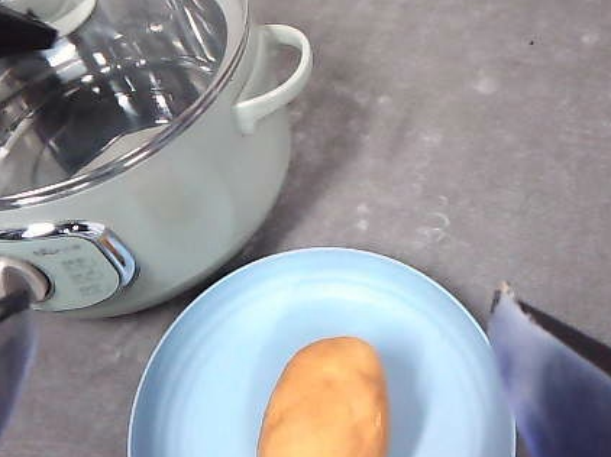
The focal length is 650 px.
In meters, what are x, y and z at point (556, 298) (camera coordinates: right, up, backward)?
(0.142, -0.039, -0.385)

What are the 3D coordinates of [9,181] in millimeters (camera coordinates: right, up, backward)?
(-209, 33, -449)

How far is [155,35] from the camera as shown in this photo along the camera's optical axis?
454 millimetres

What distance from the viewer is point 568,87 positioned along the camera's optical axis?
1.550ft

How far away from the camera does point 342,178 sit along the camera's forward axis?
1.522ft

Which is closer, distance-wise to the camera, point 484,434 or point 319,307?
point 484,434

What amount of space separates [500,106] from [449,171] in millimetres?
69

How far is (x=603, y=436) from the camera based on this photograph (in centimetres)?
8.4

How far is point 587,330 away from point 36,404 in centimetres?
32.3

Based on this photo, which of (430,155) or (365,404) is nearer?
(365,404)

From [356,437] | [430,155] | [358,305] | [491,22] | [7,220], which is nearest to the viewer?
[356,437]

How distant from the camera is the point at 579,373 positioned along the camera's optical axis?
0.088 meters

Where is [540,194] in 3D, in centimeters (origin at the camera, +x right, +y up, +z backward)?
(14.9, 2.2, -42.6)

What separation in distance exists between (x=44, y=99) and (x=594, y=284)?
15.45 inches

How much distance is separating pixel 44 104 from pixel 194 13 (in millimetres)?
146

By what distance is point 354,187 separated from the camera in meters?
0.458

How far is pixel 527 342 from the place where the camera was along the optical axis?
102 mm

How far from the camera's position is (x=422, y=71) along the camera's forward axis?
51.1cm

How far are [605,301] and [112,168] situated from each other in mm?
278

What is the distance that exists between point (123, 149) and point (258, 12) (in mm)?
203

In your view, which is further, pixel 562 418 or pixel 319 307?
pixel 319 307

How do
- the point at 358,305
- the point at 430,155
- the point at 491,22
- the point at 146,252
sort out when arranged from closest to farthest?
the point at 146,252, the point at 358,305, the point at 430,155, the point at 491,22

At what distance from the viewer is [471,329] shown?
0.363 m
